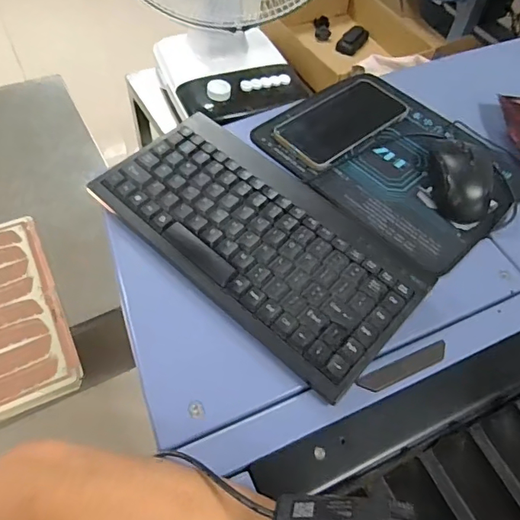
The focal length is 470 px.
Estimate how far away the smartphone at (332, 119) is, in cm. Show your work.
Opposite edges: (293, 151), (384, 91)
Actual span across the view ≈ 12.6 cm
Apparent span = √((384 - 293)² + (151 - 91)²) = 109 px
Distance from the camera = focal length · actual span / apparent span = 470 · 12.6 / 109 = 54.3 cm
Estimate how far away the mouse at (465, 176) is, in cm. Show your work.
Opposite edges: (459, 140), (459, 224)
Actual span across the view ≈ 8.8 cm
Apparent span = 224 - 140 = 84 px
Distance from the camera = focal length · actual span / apparent span = 470 · 8.8 / 84 = 49.2 cm
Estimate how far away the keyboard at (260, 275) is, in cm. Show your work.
Opposite edges: (145, 147), (384, 345)
Actual span across the view ≈ 28.5 cm
Apparent span = √((384 - 145)² + (345 - 147)²) = 310 px
Distance from the camera = focal length · actual span / apparent span = 470 · 28.5 / 310 = 43.2 cm
